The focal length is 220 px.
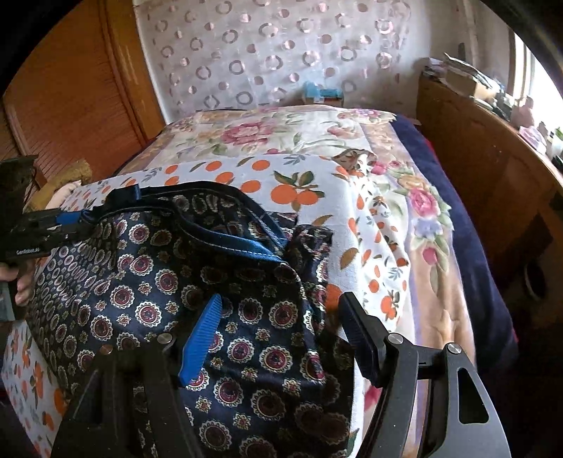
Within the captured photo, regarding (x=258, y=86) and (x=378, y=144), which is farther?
(x=258, y=86)

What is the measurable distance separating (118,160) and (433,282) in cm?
143.4

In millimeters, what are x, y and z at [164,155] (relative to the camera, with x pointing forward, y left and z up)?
(840, 522, 393)

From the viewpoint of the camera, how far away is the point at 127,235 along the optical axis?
148mm

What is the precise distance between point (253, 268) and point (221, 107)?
2171mm

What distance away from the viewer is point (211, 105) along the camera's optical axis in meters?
1.755

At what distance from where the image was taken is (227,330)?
12.1cm

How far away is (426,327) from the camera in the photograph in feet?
1.239

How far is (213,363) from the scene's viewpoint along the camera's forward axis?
105 mm

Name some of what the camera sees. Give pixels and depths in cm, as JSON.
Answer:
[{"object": "bed", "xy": [468, 226], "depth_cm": 51.3}]

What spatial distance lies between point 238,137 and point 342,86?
1298 millimetres

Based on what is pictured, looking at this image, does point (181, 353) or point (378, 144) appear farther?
point (378, 144)

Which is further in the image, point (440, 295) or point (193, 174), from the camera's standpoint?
point (440, 295)

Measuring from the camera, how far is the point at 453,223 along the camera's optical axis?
1.720ft

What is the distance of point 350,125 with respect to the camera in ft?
3.041

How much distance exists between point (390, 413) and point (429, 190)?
0.765 meters

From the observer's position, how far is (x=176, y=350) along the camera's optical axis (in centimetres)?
7.2

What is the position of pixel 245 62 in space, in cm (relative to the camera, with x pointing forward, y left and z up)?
(141.7, 30.2, 155.2)
